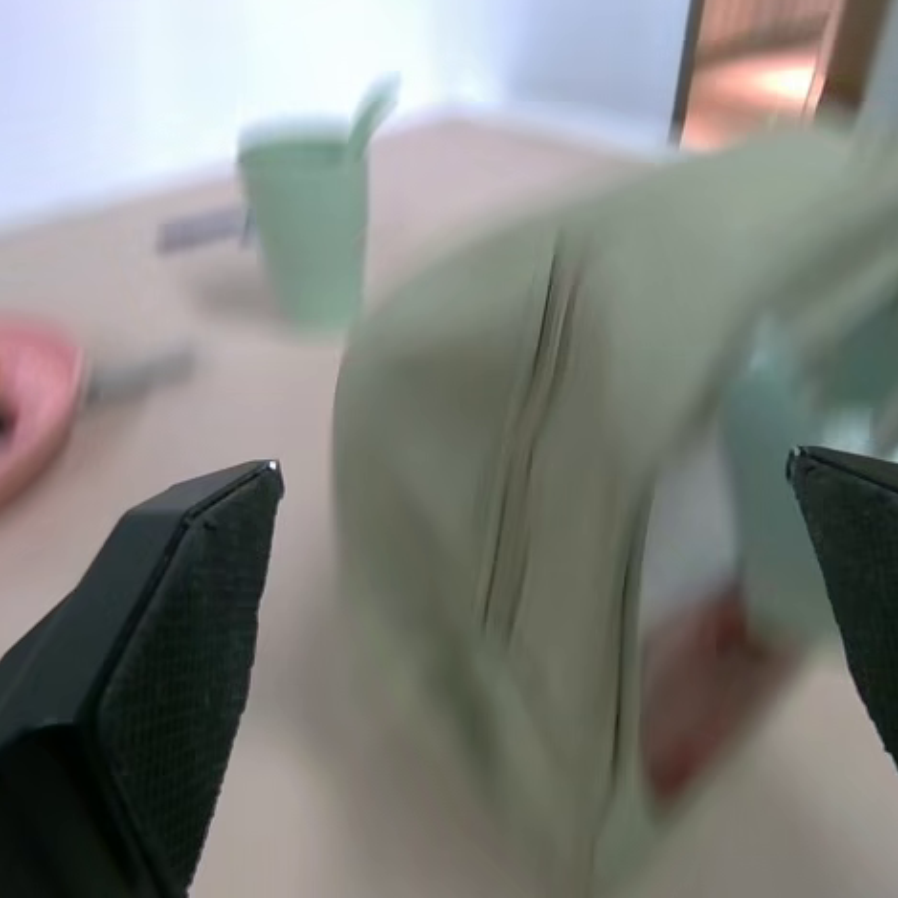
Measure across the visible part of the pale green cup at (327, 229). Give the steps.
Physical span ≈ 5.9 cm
Edge pixels: (257, 233), (366, 227)
Span in the image = √((366 - 257)² + (233 - 227)²) = 109 px
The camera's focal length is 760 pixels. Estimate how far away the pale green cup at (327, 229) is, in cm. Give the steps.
Depth = focal length · physical span / span in the image = 760 · 5.9 / 109 = 41.1 cm
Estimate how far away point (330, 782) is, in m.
0.221
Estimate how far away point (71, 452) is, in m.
0.355
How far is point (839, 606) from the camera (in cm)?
9.3
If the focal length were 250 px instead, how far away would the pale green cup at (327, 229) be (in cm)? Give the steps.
Depth = focal length · physical span / span in the image = 250 · 5.9 / 109 = 13.5 cm
